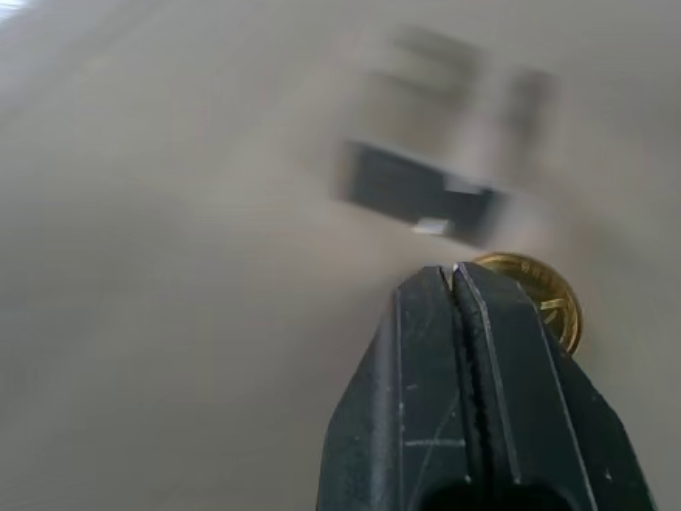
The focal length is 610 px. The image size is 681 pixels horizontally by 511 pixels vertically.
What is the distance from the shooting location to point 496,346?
0.07 meters

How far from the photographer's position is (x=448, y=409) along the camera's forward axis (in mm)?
62

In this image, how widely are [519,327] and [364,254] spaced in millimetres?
46

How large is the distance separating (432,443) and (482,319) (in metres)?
0.02

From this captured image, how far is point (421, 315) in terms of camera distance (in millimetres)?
75

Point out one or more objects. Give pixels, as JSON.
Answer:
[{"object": "small shiny gold coin", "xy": [540, 299]}]

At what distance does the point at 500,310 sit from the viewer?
0.238ft

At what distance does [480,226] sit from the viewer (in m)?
0.13

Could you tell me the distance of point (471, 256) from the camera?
11.9 centimetres

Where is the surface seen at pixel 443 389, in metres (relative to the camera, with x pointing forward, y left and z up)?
(0.064, -0.011, -0.014)

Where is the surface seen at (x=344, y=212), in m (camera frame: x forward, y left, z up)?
(0.117, -0.001, 0.008)

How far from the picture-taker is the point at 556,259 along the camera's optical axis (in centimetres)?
11.1

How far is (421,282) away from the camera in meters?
0.08
